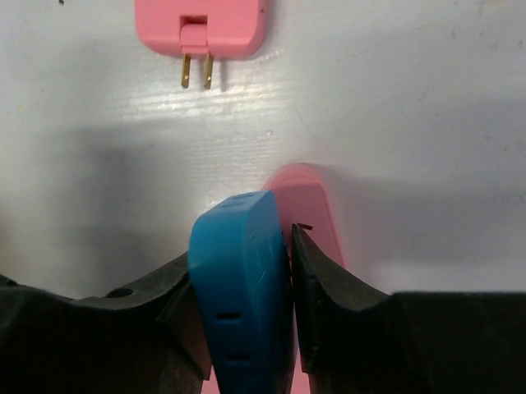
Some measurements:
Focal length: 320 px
Depth to the plug at (191, 29), please.
A) 16 cm B) 7 cm
A

Test item: indicate whether the plug at (191, 29) is located left or right of the gripper.
A) right B) left
B

